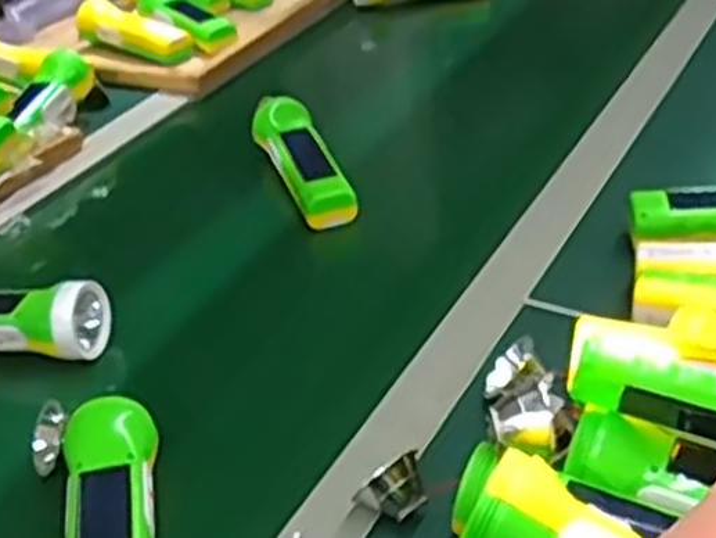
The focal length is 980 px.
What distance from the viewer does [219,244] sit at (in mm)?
976

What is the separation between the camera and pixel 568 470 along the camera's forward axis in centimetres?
49.8

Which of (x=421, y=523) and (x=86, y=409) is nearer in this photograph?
(x=421, y=523)

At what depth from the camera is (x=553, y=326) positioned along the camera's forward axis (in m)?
0.661

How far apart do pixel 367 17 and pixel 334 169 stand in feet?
1.690

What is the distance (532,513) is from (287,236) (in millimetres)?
571

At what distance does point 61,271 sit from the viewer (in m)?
0.984

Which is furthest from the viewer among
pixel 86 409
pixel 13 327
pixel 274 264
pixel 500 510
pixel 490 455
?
pixel 274 264

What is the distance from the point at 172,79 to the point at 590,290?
0.535 meters

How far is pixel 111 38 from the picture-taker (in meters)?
1.138

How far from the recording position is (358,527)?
510 millimetres

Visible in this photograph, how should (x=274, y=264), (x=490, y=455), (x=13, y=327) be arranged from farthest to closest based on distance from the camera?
1. (x=274, y=264)
2. (x=13, y=327)
3. (x=490, y=455)

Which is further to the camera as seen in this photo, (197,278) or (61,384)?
(197,278)

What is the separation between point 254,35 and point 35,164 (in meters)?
0.359

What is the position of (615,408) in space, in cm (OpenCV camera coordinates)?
(12.8, 6.9, 49.4)

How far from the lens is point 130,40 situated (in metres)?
1.117

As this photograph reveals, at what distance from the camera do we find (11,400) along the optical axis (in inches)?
27.36

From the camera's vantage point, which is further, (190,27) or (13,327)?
(190,27)

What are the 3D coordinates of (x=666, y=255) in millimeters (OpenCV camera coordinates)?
(199, -8, 641)

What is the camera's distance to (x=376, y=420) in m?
0.567

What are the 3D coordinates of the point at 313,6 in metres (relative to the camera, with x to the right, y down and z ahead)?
(-0.054, -0.321, 1.198)

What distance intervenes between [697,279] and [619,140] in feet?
1.351

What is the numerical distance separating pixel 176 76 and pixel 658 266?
57.9 cm
